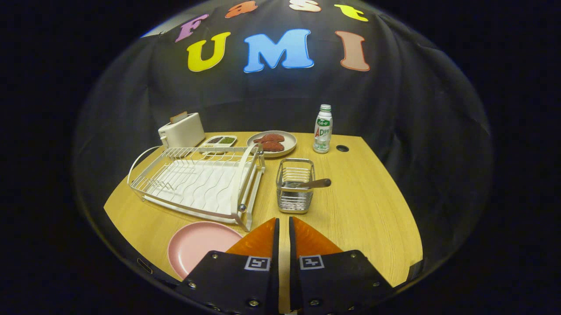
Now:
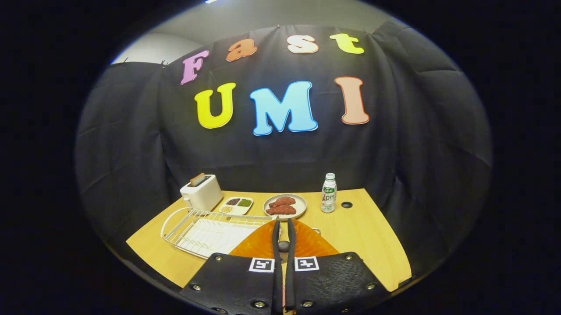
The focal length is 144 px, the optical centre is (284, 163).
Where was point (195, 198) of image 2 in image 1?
[172, 136]
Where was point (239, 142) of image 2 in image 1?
[227, 81]
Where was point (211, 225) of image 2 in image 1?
[186, 166]
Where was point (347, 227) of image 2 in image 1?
[344, 169]
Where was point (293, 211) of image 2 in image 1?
[281, 148]
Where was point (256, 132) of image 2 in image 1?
[246, 69]
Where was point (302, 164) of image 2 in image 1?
[294, 102]
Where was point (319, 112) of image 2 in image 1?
[316, 54]
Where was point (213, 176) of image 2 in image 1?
[195, 114]
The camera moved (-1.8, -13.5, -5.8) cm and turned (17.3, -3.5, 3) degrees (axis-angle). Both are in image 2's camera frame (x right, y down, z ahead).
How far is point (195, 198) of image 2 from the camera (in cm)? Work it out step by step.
Same point in image 1: (172, 136)
Lens distortion: too large to triangulate
Depth by eye ~ 53.7 cm
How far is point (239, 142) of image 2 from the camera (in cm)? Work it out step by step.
Same point in image 1: (227, 81)
Lens distortion: too large to triangulate
Depth by eye ~ 76.1 cm
